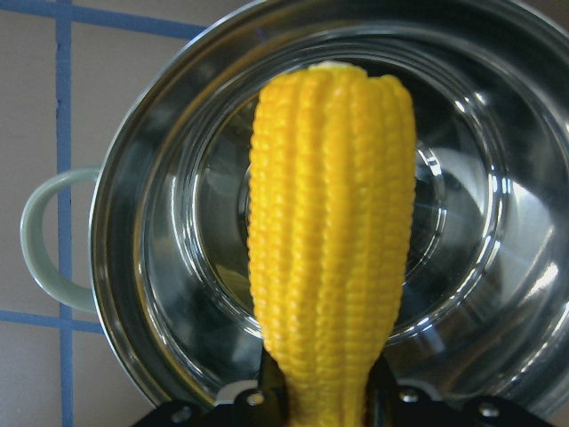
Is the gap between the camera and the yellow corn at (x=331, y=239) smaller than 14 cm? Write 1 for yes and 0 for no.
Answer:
1
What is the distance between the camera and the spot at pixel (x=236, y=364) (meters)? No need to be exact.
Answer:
That's 0.24 m.
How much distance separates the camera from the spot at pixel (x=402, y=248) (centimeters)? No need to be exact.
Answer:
The camera is 12 cm from the spot at pixel (x=402, y=248).
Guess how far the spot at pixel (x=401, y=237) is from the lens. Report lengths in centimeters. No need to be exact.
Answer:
Around 12 cm.
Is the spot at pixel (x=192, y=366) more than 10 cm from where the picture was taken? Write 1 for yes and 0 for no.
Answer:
1
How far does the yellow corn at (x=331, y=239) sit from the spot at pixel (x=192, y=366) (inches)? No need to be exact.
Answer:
About 6 in, straight-line.
